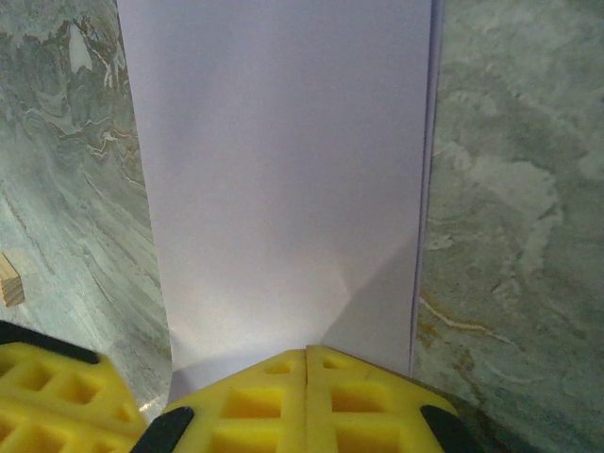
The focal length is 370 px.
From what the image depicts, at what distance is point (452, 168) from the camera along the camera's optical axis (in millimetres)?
62

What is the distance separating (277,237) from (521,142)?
2.25 inches

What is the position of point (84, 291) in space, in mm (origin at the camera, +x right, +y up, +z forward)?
(-126, -37, 211)

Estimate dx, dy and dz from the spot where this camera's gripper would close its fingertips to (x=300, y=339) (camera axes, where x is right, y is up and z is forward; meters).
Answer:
(-0.002, 0.006, 0.003)

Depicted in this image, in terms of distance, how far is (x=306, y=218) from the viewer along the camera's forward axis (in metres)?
0.085

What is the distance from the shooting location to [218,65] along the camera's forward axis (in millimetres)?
93

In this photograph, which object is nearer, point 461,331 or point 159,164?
point 461,331

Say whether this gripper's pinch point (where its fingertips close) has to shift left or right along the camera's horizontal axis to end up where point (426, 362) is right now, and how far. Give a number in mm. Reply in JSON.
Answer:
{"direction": "right", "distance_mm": 23}

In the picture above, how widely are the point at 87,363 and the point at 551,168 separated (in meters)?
0.136

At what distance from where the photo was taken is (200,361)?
136 mm

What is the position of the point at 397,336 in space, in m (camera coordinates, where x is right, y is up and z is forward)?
(0.020, -0.023, 0.076)

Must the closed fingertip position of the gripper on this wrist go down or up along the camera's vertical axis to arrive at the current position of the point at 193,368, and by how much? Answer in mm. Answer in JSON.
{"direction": "down", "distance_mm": 19}

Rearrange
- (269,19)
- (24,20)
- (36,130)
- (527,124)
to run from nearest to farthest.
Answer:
(527,124) → (269,19) → (24,20) → (36,130)

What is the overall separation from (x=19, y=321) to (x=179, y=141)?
403 millimetres

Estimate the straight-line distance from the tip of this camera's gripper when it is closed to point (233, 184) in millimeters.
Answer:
51

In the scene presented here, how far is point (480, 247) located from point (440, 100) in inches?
1.00

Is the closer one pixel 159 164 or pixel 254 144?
pixel 254 144

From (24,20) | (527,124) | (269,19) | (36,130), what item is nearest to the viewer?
(527,124)

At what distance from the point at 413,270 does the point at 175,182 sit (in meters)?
0.083

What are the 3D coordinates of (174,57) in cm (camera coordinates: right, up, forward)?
(-3.7, 4.9, 10.5)

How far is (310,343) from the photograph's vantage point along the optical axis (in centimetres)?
9.4

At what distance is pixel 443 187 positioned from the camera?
0.207ft

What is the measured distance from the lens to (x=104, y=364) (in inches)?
4.78

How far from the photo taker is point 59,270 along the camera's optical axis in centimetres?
23.7

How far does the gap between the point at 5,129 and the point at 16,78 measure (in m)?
0.062

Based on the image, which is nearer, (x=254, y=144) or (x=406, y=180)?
(x=406, y=180)

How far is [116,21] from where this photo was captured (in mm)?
122
